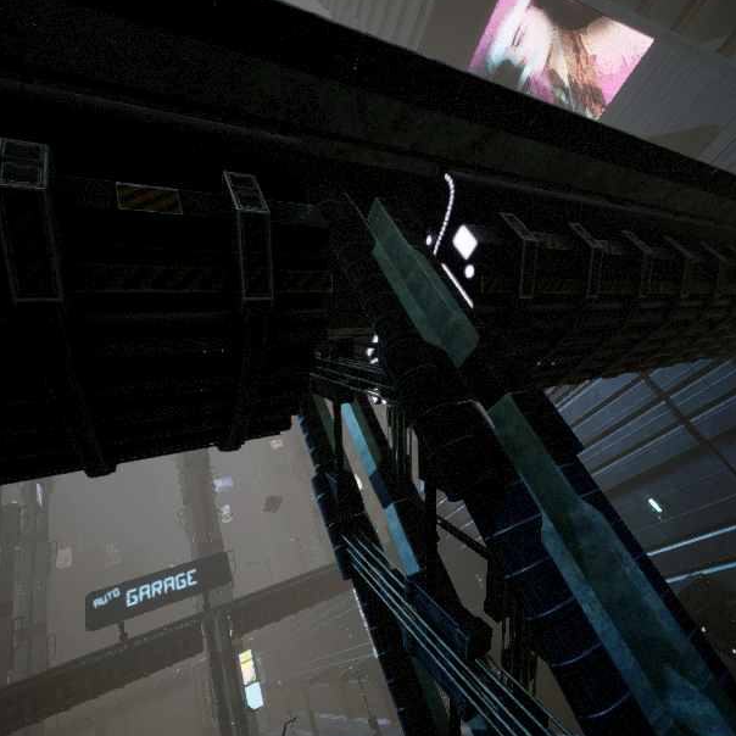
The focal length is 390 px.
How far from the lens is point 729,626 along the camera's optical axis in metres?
11.8

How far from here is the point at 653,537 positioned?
46.7 ft

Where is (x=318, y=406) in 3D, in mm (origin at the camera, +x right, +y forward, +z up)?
(-736, 5797, -577)

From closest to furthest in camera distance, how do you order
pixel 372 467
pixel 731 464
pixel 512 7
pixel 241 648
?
pixel 372 467 < pixel 731 464 < pixel 241 648 < pixel 512 7

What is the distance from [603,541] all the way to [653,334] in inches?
228

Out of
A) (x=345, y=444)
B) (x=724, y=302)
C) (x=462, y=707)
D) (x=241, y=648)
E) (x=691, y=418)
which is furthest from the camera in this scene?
(x=345, y=444)

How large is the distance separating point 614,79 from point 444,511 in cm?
4742

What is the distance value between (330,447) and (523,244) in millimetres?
3532

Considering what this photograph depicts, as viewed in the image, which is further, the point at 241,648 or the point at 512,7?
the point at 512,7

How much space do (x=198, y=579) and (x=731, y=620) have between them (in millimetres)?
25962

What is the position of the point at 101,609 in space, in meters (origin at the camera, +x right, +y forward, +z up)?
(-15.21, 21.95, -13.83)

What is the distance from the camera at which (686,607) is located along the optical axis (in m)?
11.7

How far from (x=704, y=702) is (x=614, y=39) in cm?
5754

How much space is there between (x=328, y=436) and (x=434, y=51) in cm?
4063

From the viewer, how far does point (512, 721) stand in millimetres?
2558

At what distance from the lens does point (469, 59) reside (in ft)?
110

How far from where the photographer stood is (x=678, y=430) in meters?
13.1

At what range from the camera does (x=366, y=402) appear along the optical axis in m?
6.18

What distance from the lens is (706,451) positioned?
12.7 m

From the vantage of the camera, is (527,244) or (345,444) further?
(345,444)

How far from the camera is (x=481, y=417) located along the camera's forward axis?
3.09m

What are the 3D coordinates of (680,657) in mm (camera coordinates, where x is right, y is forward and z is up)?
(1941, 2382, -1799)

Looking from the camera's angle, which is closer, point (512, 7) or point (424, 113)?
point (424, 113)
